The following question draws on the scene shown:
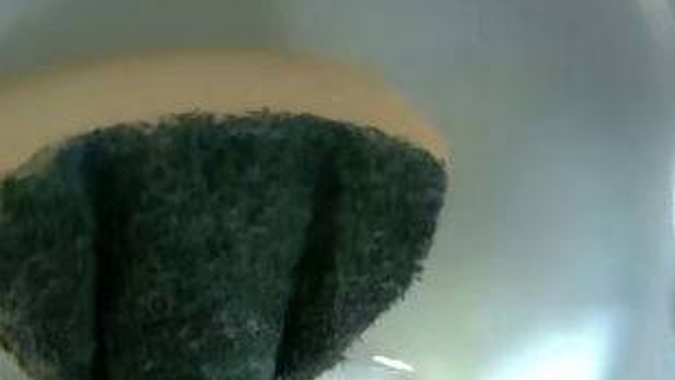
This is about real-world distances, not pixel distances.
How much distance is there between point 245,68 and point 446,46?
0.034 meters

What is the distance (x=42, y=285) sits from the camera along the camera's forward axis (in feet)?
0.221

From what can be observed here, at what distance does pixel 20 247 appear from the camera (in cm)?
6.5

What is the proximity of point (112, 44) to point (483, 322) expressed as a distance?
0.264 ft

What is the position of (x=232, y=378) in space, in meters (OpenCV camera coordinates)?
(-0.011, 0.020, 0.074)

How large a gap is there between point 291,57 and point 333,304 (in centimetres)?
3.7

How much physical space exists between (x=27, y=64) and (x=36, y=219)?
0.025 metres

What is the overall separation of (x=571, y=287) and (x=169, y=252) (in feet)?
0.292

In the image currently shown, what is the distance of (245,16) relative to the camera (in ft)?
0.305

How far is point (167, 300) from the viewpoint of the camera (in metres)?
0.069

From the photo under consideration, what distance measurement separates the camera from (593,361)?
5.57 inches

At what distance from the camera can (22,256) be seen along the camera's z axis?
6.6 centimetres

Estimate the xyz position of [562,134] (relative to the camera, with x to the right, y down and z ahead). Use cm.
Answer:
(3.7, -0.9, 12.6)

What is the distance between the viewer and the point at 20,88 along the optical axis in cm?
7.9

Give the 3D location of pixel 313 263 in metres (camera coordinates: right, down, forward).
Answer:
(-0.003, 0.008, 0.076)

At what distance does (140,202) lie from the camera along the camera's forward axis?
68mm

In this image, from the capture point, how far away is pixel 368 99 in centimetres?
10.5
